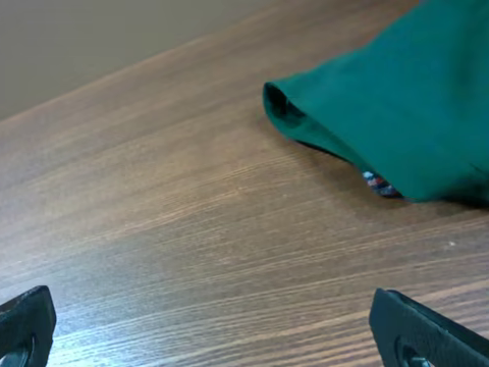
Could you work out the full three-part move from my fingertips to the garment @ column 423, row 106? A rough figure will do. Say it as you would aloud.
Answer:
Right by fourteen centimetres / up by three centimetres / forward by fifteen centimetres
